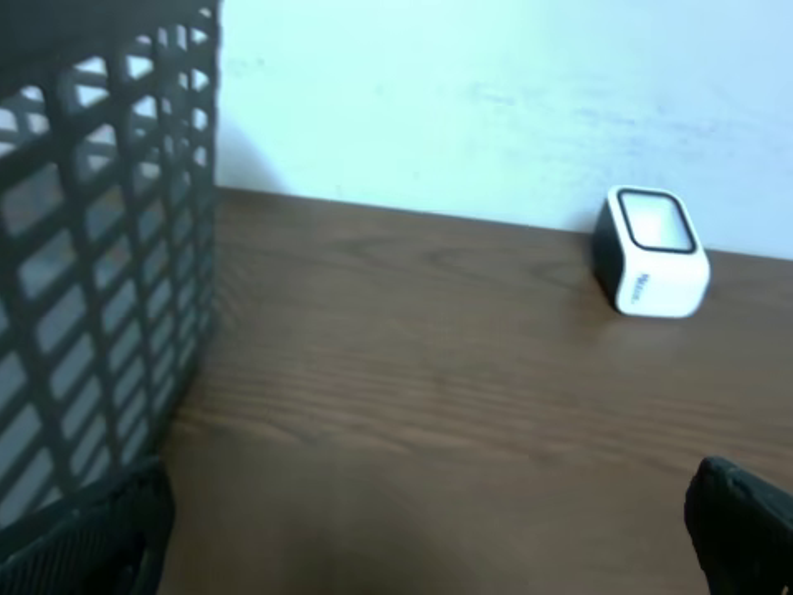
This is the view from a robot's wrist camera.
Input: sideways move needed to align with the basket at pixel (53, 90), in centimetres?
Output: Left 11.0 centimeters
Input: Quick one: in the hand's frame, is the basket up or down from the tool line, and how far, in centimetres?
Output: Up 5.8 centimeters
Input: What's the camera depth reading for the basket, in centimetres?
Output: 15.7 centimeters
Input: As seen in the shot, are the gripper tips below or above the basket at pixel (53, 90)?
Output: Below
